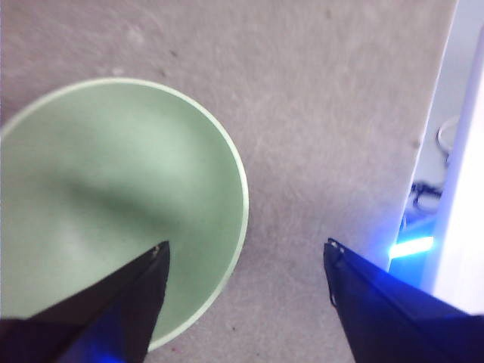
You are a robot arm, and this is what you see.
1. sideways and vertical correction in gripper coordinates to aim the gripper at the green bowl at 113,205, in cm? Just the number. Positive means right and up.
(-10.3, -3.8)
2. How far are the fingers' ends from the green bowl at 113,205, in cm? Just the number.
16.8
